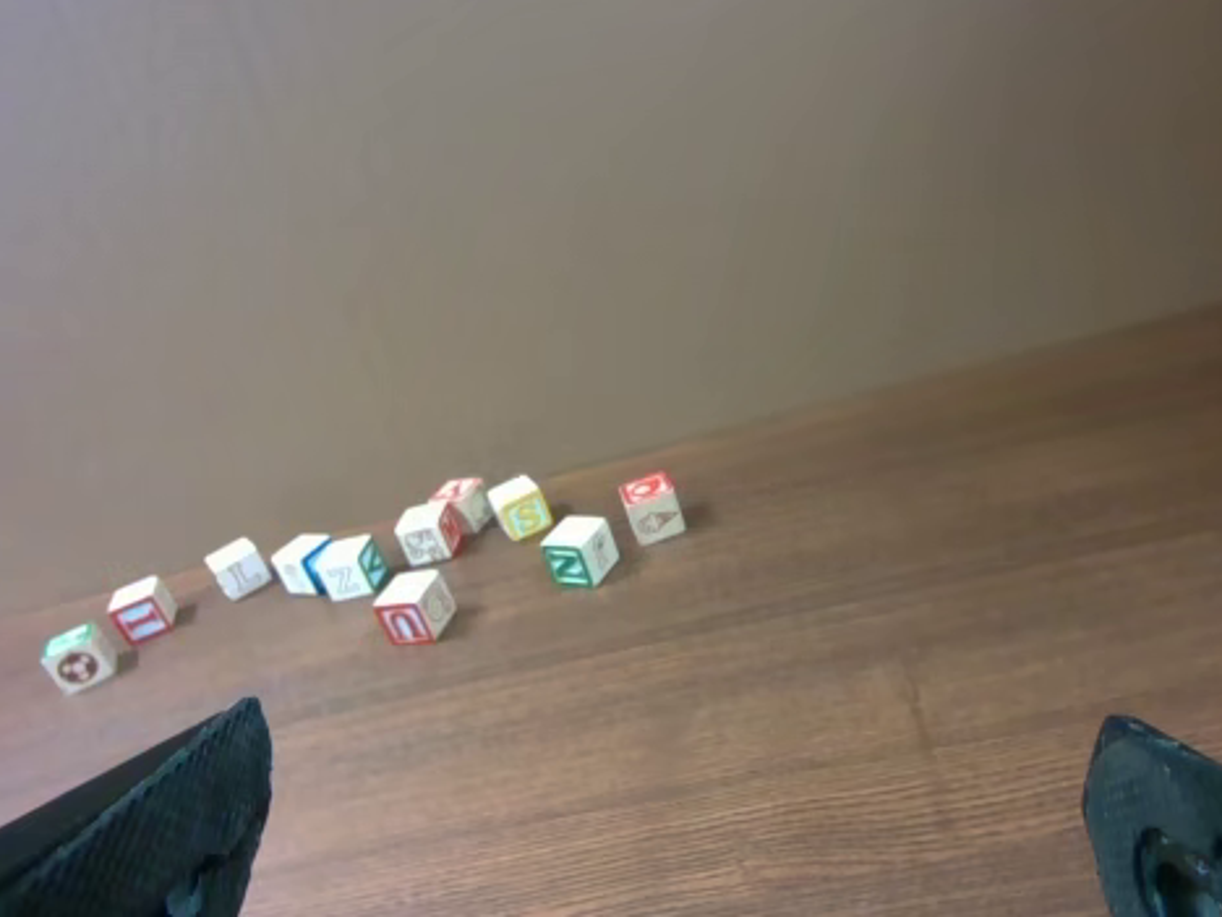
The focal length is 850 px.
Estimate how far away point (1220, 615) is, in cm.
33.8
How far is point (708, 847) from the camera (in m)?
0.306
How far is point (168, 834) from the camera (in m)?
0.076
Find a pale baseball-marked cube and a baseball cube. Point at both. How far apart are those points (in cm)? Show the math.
Pale baseball-marked cube: pixel (416, 602), depth ~ 46.8 cm
Baseball cube: pixel (648, 495), depth ~ 50.1 cm
Gap across the image ~ 14.0 cm
Depth gap = 50.1 - 46.8 = 3.3 cm
Straight-line distance = sqrt(gap across the image**2 + depth gap**2) = sqrt(14.0**2 + 3.3**2) = 14.4 cm
